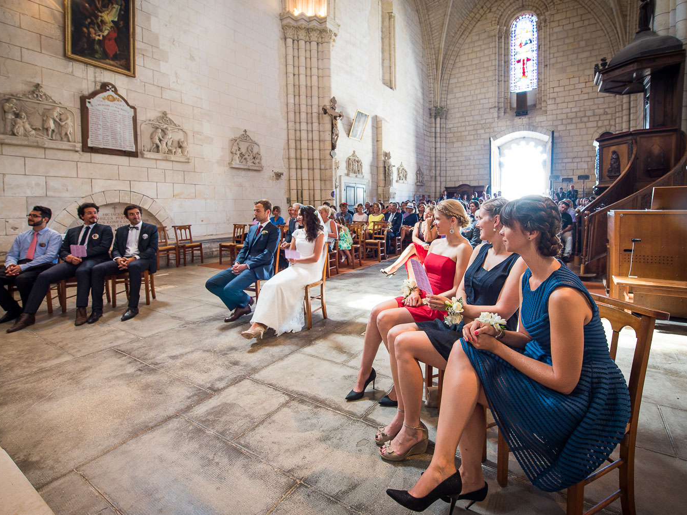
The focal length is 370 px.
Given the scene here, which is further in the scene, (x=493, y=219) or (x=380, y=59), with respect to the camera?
(x=380, y=59)

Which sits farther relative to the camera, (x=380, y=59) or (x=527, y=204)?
(x=380, y=59)

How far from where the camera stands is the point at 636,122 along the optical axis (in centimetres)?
1290

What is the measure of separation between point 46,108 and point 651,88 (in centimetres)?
1036

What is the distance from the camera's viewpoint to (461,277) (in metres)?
2.34

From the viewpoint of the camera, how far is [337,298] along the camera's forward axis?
4934 mm

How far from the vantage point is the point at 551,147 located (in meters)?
15.4

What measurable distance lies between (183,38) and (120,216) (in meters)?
4.07

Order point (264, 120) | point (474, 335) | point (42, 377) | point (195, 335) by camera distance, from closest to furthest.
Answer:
point (474, 335), point (42, 377), point (195, 335), point (264, 120)

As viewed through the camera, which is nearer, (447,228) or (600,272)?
(447,228)

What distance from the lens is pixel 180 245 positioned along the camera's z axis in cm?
745

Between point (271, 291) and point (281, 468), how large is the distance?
6.27 feet

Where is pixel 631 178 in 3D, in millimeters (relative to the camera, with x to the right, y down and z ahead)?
(4998, -1369, 6550)

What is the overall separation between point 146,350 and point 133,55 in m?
6.33

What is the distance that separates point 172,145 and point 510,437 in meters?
8.10

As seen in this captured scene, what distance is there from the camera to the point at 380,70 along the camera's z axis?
14.1 m

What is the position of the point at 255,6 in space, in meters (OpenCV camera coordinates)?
(-2.23, -6.34, 9.19)

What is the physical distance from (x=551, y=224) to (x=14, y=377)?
11.7ft

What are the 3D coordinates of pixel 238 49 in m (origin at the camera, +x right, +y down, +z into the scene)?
(-2.58, -5.08, 8.89)

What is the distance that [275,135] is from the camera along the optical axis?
10.1 meters

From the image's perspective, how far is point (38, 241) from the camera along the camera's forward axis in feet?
13.8

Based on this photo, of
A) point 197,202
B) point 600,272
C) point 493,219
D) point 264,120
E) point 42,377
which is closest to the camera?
point 493,219

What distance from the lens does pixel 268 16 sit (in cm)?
959
